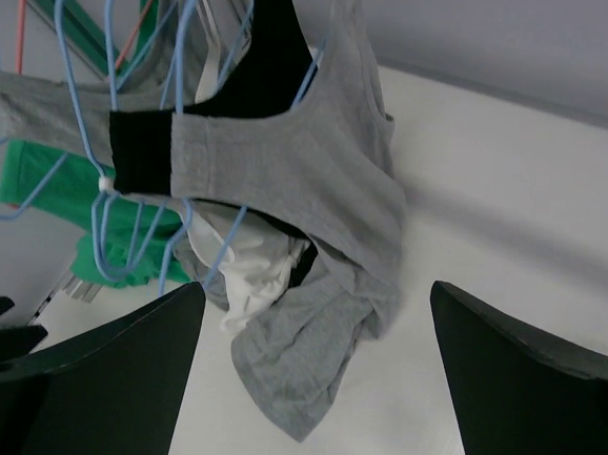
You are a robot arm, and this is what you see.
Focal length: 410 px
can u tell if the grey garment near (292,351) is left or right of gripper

left

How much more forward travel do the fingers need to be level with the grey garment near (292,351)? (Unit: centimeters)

13.9 centimeters

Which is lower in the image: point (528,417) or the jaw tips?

point (528,417)

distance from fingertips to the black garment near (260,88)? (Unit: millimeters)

297 millimeters

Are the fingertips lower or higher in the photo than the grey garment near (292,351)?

higher

